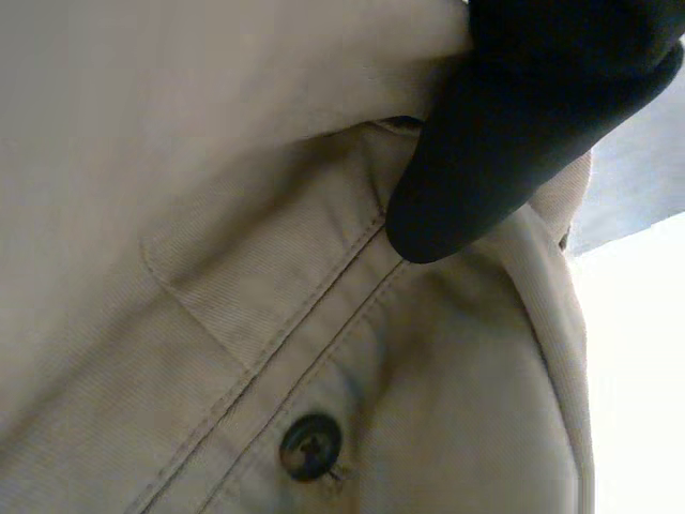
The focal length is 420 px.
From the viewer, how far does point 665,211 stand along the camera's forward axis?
3.292 feet

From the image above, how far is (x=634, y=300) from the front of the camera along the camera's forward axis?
0.56m

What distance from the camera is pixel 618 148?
101.4 centimetres

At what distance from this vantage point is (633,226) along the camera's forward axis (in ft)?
3.11

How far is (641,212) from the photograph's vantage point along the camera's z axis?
0.97 meters

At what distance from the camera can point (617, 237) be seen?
0.92 metres

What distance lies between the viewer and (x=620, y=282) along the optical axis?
2.081 ft

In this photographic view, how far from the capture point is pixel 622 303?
57.2cm

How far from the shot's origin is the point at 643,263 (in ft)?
2.07
